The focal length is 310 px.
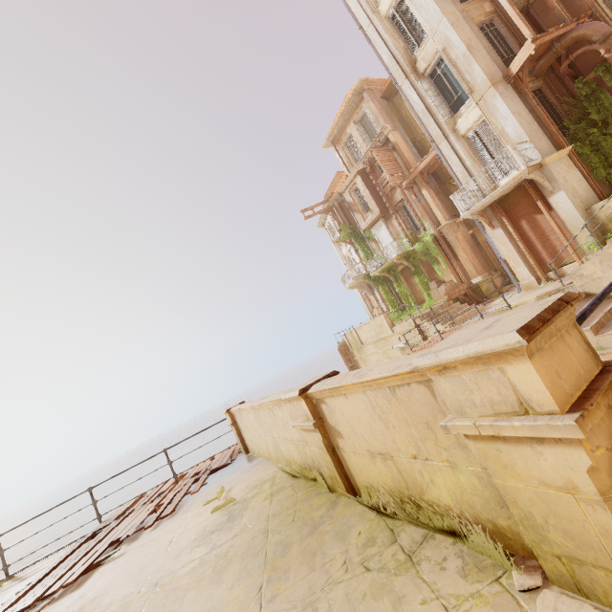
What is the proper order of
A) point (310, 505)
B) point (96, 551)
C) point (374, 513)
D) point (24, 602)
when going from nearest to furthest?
point (374, 513) < point (310, 505) < point (24, 602) < point (96, 551)

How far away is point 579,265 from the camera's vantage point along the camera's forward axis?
12156 mm

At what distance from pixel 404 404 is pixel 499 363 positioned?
2.82 feet

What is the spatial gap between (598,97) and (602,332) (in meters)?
9.92

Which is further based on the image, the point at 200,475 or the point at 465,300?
the point at 465,300

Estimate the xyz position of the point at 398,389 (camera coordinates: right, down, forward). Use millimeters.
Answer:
(613, 555, 2031)

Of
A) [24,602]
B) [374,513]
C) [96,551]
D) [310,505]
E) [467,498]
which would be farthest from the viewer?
[96,551]

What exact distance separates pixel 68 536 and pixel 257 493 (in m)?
74.9

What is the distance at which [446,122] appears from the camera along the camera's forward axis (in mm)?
14984

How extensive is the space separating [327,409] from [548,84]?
1773 centimetres

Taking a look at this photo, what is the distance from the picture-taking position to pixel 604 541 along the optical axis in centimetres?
119

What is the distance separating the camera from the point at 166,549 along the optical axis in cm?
421

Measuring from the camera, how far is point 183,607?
2.72 metres

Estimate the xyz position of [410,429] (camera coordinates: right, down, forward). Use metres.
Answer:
(0.71, 0.84, 2.06)

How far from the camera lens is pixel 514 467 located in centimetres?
140

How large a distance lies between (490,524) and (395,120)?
26443 mm

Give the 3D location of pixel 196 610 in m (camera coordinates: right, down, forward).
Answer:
(-0.93, 2.57, 2.59)

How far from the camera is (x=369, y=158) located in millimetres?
24234

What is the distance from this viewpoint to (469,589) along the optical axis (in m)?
1.62

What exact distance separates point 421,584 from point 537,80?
18.4 meters

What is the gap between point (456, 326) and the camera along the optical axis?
1557cm

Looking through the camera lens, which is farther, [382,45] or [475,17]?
[382,45]

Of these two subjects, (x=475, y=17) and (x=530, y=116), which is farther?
(x=475, y=17)
